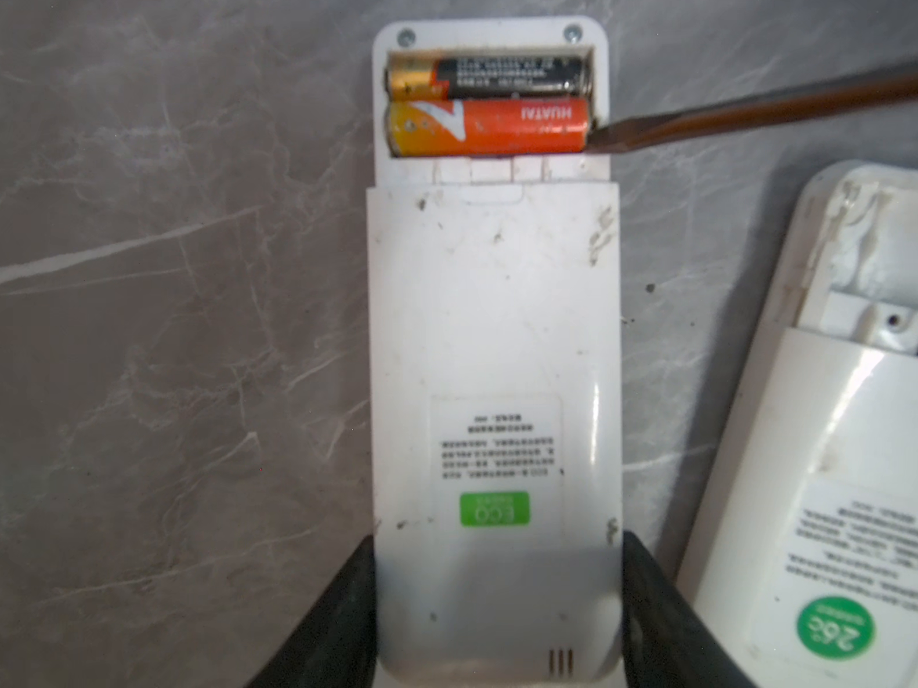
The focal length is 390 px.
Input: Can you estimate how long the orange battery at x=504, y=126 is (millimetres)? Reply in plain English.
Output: In real life, the orange battery at x=504, y=126 is about 43 millimetres long.
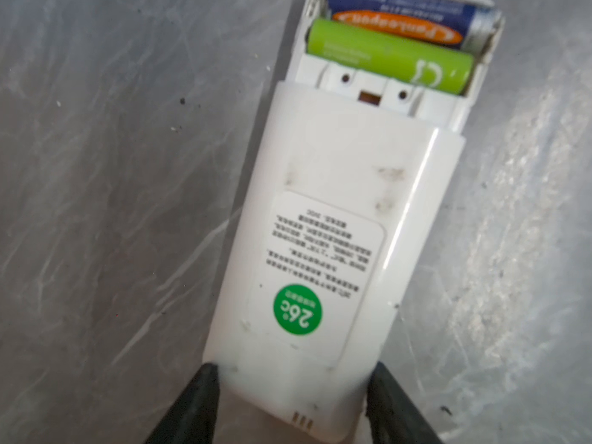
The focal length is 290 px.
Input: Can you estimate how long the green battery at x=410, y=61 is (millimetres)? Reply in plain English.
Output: In real life, the green battery at x=410, y=61 is about 43 millimetres long.
